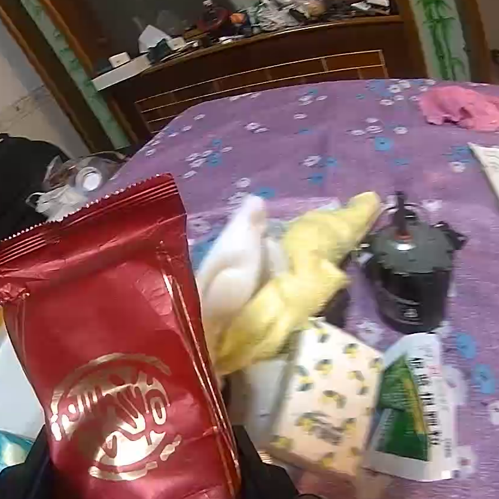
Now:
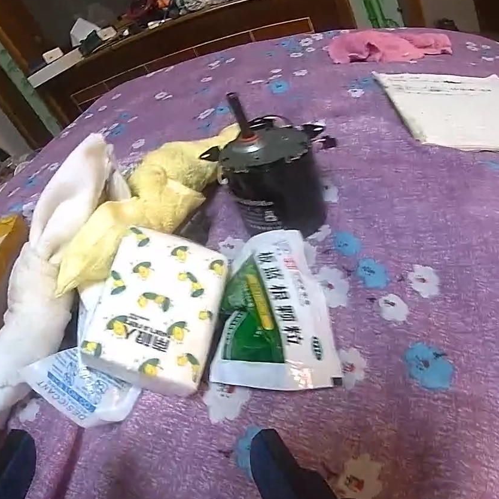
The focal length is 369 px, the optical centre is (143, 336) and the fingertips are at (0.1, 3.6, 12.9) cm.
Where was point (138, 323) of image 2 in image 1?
[321, 420]
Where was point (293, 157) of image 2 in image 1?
[445, 268]
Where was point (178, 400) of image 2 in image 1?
[332, 481]
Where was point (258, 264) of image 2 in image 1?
[410, 369]
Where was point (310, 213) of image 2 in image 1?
[437, 309]
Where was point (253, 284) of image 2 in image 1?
[409, 390]
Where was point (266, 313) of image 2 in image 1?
[419, 419]
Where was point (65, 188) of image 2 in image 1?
[231, 258]
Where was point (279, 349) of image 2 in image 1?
[425, 450]
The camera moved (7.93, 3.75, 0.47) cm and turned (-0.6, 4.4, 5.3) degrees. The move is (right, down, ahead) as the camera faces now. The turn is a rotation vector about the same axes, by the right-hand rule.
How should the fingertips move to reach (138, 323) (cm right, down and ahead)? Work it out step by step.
In image 1: (321, 420)
Lens distortion: too large to triangulate
Estimated depth ≈ 16.3 cm
Right of the camera = (x - centre x) × depth / focal length = (138 - 143) × 16.3 / 369 = -0.2 cm
Down from the camera = (y - centre y) × depth / focal length = (323 - 336) × 16.3 / 369 = -0.6 cm
Offset = (right, down, depth) - fingertips = (-0.2, -0.6, 16.3) - (0.1, 3.6, 12.9) = (-0.3, -4.2, 3.4) cm
Between the fingers? no
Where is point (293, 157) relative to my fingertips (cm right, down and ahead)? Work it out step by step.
In image 1: (445, 268)
Lens distortion: too large to triangulate
Estimated depth ≈ 16.7 cm
Right of the camera ≈ 8.0 cm
Down from the camera ≈ -9.5 cm
Offset = (right, down, depth) - fingertips = (8.0, -9.5, 16.7) - (0.1, 3.6, 12.9) = (7.9, -13.1, 3.8) cm
Between the fingers? no
